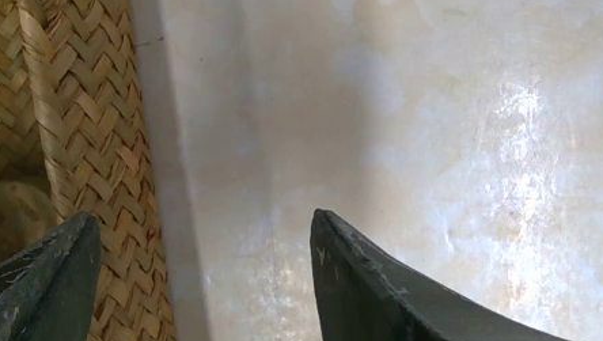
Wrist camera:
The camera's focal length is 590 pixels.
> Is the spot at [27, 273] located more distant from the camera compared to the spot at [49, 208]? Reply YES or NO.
NO
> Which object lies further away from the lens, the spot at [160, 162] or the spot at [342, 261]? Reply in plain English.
The spot at [160, 162] sits farther back.
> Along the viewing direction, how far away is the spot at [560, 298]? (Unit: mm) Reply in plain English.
Approximately 194 millimeters.
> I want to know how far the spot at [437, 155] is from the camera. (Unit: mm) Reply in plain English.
It's 189 millimeters away.
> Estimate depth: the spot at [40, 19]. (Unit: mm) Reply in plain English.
Estimated at 136 millimeters.
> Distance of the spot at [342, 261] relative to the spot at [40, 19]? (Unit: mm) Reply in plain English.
Approximately 93 millimeters.
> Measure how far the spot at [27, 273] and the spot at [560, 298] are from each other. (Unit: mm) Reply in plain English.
approx 161 millimeters
